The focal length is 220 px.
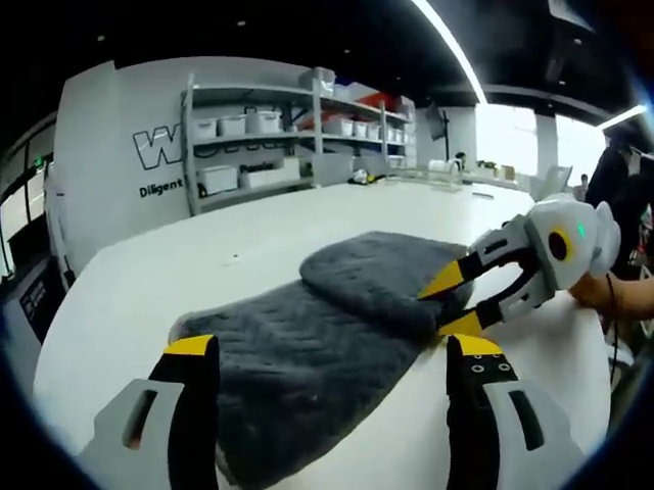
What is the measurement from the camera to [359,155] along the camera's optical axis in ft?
12.685

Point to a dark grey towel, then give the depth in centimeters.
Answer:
(307, 347), 17.0 centimeters

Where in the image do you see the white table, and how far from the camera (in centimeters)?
[184,276], 30.9 centimeters

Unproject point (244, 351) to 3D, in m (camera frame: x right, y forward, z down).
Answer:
(-0.075, 0.162, 0.093)

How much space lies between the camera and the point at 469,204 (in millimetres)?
704

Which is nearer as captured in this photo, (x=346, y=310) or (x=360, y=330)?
(x=360, y=330)

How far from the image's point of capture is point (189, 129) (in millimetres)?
1387

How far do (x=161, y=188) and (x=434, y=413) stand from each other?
8.743 feet

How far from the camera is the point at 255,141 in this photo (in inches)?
96.54

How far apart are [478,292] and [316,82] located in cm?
277.5

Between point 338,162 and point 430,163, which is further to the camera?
point 338,162

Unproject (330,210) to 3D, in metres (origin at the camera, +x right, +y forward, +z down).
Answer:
(-0.003, 0.661, -0.104)

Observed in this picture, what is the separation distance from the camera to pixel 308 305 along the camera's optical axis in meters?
0.228

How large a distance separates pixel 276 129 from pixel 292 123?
0.868 metres

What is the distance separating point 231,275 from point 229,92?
2.299 metres

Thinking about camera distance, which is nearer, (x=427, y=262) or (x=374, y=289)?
(x=374, y=289)

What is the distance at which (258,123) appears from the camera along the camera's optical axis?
1878mm

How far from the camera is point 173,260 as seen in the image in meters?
0.375

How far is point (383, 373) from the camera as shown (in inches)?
5.54
